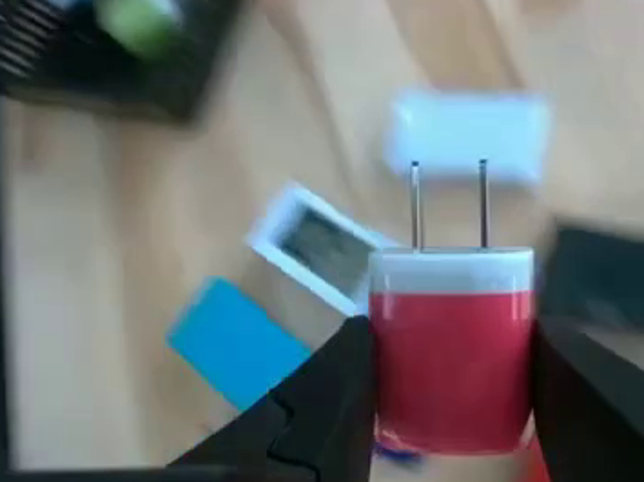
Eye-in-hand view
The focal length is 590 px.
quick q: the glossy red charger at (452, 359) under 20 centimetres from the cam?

Yes.

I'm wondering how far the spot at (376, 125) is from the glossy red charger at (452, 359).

19.3 centimetres.

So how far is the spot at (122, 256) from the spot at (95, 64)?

12.3 centimetres.

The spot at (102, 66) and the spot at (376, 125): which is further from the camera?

The spot at (102, 66).

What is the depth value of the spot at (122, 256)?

30.4 centimetres.

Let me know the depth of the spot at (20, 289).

32.1 centimetres.

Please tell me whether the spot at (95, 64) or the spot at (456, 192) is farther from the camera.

The spot at (95, 64).

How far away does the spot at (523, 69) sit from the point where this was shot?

25.5 centimetres.

